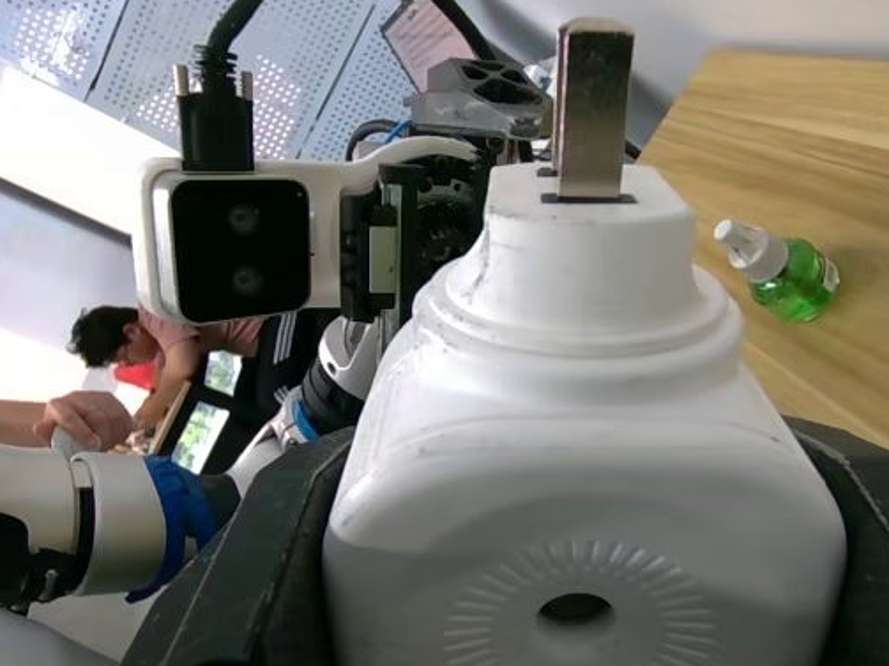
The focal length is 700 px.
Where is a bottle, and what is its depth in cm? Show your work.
Location: (792, 278)
Edges: (752, 295), (790, 239)
Apparent size = sqrt((790 - 752)**2 + (295 - 239)**2) = 68 px
True size ~ 3.8 cm
Depth = focal length * true size / apparent size = 700 * 3.8 / 68 = 39.1 cm
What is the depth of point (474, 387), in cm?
7.1
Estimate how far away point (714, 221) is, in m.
0.546
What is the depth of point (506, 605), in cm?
7.2
